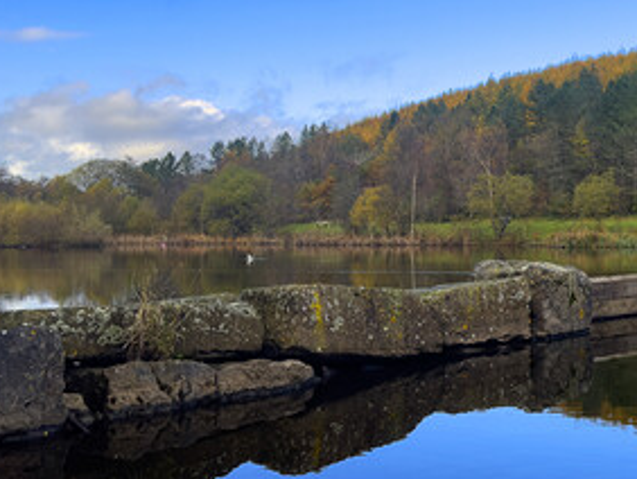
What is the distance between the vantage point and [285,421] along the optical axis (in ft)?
31.8

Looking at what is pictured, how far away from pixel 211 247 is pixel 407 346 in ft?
207

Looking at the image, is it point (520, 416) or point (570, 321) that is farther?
point (570, 321)

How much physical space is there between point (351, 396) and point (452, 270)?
2705 centimetres

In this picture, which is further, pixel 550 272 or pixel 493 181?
pixel 493 181

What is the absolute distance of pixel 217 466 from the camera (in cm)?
802

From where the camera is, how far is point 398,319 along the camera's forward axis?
12.4 metres

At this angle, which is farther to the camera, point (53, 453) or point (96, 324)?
point (96, 324)

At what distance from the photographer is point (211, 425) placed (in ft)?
31.6

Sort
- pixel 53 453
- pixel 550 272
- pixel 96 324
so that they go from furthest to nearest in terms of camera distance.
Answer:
pixel 550 272
pixel 96 324
pixel 53 453

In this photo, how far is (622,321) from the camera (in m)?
17.6

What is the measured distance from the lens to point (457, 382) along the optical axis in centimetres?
1171

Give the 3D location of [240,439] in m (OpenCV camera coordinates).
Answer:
(-0.81, 2.17, 8.97)

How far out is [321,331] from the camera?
11.5 meters

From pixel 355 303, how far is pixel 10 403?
4.72 m

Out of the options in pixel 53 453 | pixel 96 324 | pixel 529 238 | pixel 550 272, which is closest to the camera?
pixel 53 453

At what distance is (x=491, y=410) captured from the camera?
32.7 feet

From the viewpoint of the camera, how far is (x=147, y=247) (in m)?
76.8

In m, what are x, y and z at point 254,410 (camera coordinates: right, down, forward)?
(-0.77, 2.14, 10.33)

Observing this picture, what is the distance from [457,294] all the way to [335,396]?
3.70 meters

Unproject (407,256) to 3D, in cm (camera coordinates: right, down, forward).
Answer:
(597, 114, 5265)

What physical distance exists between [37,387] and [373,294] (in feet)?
15.9

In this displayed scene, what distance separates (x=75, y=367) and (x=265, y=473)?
4051mm
